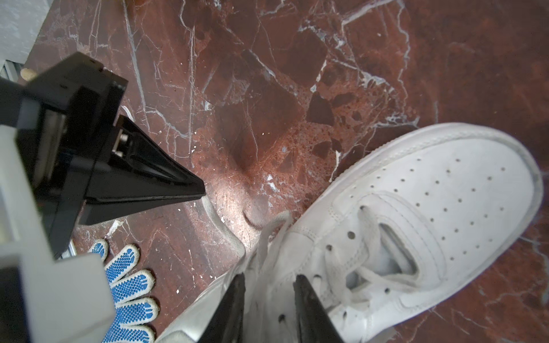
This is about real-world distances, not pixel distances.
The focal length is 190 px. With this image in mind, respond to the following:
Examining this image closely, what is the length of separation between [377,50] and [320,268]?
0.545 ft

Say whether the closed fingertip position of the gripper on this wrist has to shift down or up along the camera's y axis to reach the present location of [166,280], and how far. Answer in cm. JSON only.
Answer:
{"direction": "down", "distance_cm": 8.2}

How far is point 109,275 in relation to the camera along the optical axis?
291mm

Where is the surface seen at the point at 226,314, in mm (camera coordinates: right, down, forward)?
(-15, 47, 69)

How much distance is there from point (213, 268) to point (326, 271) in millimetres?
168

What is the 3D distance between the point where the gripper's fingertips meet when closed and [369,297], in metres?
0.06

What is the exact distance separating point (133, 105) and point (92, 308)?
274 millimetres

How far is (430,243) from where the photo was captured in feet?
0.31

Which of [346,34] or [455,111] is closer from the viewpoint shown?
[455,111]

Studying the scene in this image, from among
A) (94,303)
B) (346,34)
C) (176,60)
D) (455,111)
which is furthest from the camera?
(176,60)

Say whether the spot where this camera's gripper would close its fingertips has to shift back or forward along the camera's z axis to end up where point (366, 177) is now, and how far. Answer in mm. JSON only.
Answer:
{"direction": "forward", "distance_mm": 23}

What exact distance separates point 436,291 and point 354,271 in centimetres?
4.8

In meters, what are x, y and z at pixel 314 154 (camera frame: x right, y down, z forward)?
(0.043, -0.016, 0.180)

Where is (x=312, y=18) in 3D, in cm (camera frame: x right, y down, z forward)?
(4.2, -13.4, 17.9)

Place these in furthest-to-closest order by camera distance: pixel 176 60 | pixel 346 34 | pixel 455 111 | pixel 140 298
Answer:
1. pixel 140 298
2. pixel 176 60
3. pixel 346 34
4. pixel 455 111

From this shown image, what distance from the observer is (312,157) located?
181 millimetres

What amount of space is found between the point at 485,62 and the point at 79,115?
257 millimetres

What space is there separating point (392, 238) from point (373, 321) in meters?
0.05

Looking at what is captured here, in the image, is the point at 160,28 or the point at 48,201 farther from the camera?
the point at 160,28

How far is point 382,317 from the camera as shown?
0.11 metres

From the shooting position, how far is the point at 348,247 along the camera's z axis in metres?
0.10

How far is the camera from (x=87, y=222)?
0.12 meters

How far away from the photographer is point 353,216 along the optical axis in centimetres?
10.6

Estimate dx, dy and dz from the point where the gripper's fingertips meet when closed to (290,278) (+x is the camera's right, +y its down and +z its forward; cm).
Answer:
(1.3, 0.3, 0.9)

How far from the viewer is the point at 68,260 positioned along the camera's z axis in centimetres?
7.1

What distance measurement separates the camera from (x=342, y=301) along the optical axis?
0.10 m

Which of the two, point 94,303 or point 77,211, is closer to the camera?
point 94,303
